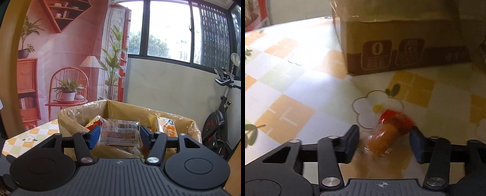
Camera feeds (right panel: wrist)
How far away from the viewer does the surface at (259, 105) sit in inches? Approximately 7.8 inches
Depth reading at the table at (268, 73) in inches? Approximately 9.3 inches
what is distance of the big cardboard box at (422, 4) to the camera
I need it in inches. Approximately 6.2 inches
